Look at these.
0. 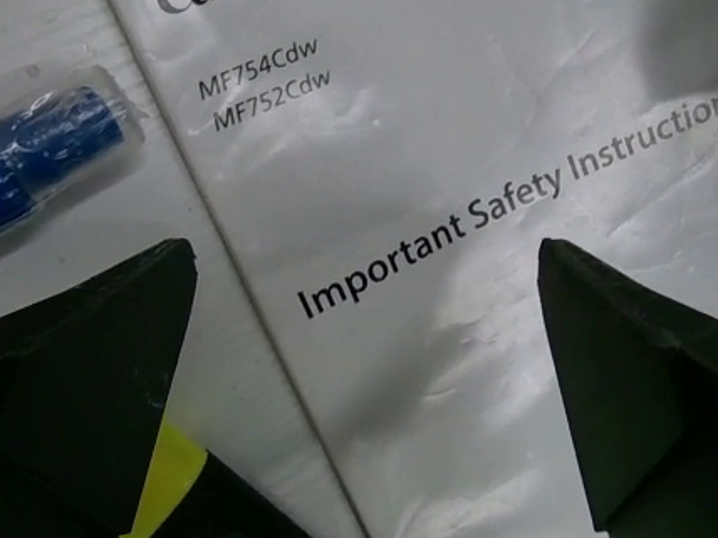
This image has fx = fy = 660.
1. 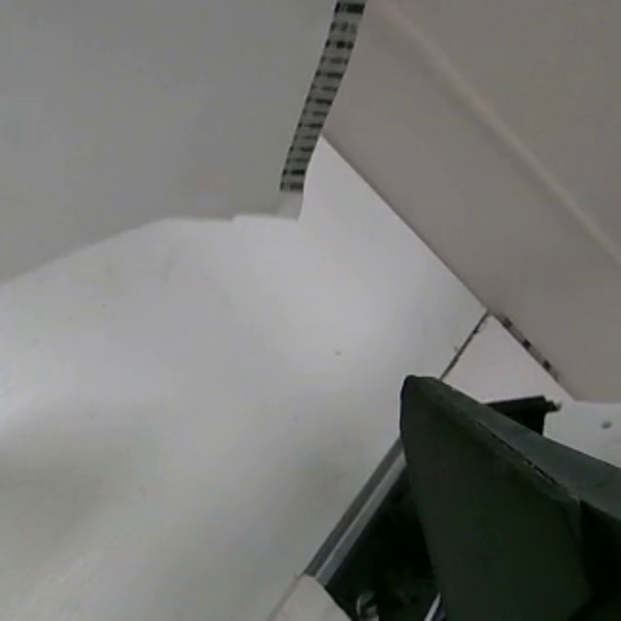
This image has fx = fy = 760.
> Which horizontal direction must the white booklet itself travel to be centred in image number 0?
left
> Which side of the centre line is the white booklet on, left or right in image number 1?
left
